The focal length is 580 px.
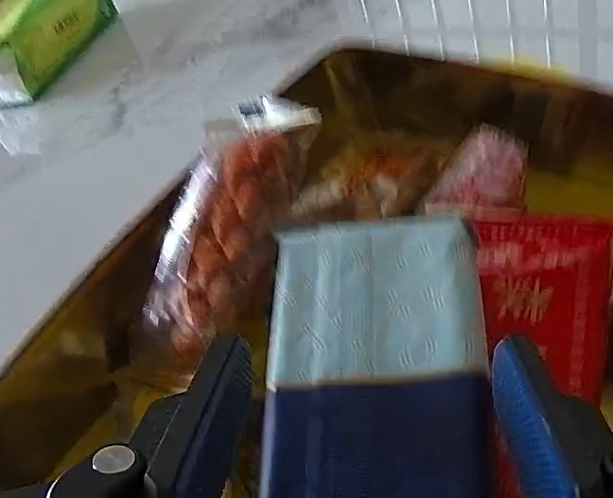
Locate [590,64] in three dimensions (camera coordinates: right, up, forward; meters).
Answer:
(0.144, 0.093, 0.261)

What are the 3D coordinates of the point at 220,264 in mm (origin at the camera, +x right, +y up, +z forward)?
(-26, -5, 175)

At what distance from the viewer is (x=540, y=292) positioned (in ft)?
0.517

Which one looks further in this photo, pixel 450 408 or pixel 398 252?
pixel 398 252

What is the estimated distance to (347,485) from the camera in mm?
117

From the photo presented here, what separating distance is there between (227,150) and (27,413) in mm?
117

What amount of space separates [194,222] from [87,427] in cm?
9.3

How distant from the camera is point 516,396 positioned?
96 millimetres

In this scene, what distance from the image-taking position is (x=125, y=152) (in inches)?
13.12

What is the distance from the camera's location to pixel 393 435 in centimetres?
12.2

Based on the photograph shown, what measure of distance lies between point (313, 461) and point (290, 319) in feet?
0.125

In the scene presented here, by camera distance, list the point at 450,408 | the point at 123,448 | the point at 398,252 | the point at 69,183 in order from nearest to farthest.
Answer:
the point at 123,448, the point at 450,408, the point at 398,252, the point at 69,183

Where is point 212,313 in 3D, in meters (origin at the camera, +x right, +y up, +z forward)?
(-0.028, -0.019, 0.169)

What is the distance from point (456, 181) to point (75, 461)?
17.4 centimetres

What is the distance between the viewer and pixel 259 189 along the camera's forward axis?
0.180 m

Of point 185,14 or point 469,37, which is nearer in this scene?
point 469,37

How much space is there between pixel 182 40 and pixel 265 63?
4.07 inches

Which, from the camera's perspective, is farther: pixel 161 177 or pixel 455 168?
pixel 161 177

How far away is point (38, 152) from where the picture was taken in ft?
1.227

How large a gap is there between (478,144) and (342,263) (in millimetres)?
81

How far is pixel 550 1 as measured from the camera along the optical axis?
309 mm

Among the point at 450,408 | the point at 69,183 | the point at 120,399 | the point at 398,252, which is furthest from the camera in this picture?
the point at 69,183

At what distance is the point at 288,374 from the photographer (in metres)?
0.137
